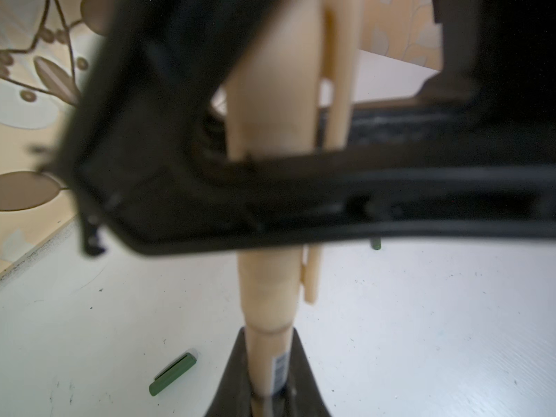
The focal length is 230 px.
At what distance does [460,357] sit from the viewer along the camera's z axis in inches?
9.90

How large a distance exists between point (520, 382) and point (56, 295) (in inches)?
23.72

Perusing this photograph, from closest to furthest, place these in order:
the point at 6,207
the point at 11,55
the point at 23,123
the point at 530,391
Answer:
the point at 530,391, the point at 11,55, the point at 23,123, the point at 6,207

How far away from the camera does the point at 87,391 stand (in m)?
0.283

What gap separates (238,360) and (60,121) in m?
0.500

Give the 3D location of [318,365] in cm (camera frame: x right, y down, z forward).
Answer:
(4.4, 16.5, 26.4)

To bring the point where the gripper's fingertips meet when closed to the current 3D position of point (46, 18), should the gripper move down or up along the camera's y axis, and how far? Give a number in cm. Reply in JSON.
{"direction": "up", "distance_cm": 30.0}

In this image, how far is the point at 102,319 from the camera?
327 mm

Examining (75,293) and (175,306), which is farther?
(75,293)

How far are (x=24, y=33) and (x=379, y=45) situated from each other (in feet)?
2.243

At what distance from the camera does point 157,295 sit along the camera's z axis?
332 mm

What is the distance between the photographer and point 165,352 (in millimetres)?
293

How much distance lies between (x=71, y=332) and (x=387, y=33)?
0.826 metres

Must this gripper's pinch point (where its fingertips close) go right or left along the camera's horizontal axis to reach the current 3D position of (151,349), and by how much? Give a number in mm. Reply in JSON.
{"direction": "left", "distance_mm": 161}

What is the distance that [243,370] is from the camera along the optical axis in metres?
0.069

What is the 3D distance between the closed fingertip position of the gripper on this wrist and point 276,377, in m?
0.028

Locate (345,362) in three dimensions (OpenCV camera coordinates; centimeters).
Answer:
(7.4, 16.0, 26.2)

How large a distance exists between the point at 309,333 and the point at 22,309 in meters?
0.452

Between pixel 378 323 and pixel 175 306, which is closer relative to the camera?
pixel 378 323

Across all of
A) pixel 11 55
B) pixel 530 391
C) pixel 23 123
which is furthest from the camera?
pixel 23 123

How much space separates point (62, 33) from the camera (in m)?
0.328

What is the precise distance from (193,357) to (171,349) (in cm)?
3.7

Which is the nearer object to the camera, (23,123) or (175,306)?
(175,306)

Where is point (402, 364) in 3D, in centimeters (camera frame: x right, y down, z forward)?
(13.3, 15.6, 25.5)

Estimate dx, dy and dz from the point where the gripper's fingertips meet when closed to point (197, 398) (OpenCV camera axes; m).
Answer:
(-0.088, 0.153, 0.170)

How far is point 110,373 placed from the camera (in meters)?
0.290

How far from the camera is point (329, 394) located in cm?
25.0
